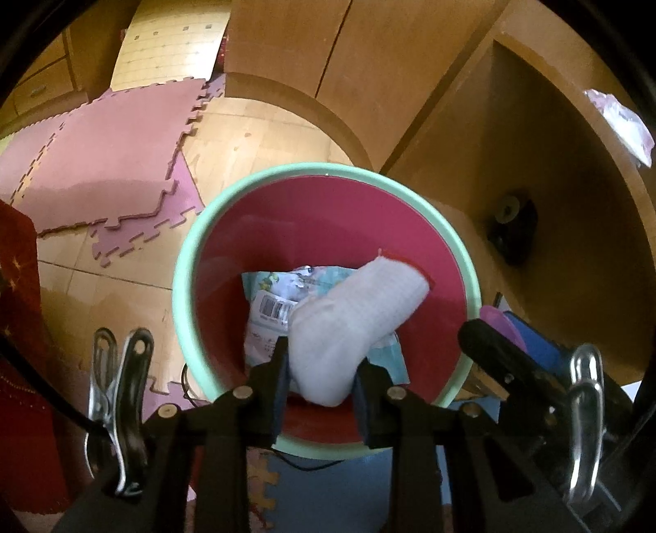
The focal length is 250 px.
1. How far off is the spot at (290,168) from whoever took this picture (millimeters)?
Around 204 mm.
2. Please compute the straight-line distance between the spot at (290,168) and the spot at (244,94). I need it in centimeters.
The distance is about 61.2 cm.
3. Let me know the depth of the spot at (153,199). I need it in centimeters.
It's 39.9 cm away.
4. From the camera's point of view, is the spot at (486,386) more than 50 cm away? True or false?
False.
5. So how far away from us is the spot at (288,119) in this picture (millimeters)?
The depth is 596 mm.
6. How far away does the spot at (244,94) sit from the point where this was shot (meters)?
The spot at (244,94) sits about 0.576 m away.
